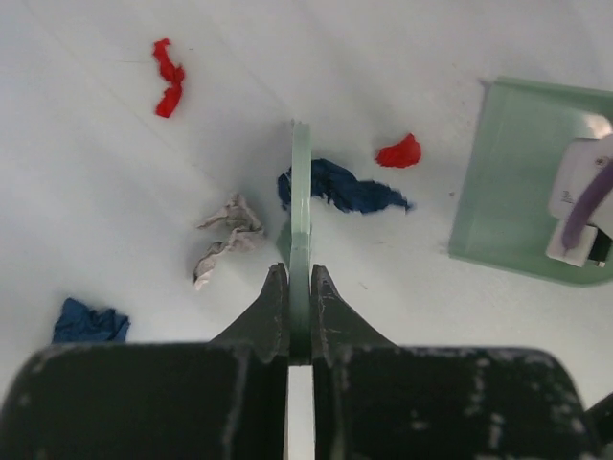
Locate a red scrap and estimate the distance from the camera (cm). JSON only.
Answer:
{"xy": [399, 152], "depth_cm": 29.6}

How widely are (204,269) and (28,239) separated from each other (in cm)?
14.6

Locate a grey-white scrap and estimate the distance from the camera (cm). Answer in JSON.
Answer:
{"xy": [227, 241], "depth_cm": 30.2}

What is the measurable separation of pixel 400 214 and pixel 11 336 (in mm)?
348

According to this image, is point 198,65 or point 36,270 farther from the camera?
point 36,270

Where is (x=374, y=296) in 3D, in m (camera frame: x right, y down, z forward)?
(0.056, 0.054, 0.320)

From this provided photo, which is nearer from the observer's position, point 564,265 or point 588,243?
point 588,243

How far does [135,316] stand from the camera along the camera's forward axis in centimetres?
31.8

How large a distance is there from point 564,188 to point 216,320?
0.874ft

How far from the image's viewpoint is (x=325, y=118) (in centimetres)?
29.3

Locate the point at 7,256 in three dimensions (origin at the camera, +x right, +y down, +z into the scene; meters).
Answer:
(-0.250, 0.019, 0.306)

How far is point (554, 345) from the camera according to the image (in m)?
0.332

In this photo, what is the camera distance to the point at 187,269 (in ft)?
1.024

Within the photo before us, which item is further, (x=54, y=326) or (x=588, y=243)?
(x=54, y=326)

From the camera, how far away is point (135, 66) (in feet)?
0.928

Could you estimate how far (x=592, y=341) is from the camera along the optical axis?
0.332 m

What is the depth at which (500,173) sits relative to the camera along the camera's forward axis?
11.93 inches

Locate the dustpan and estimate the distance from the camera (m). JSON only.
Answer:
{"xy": [517, 183], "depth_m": 0.305}

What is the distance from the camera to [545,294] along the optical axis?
323 mm

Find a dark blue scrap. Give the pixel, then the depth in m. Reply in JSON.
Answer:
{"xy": [342, 188], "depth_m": 0.294}

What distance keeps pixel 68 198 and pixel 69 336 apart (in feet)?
0.375
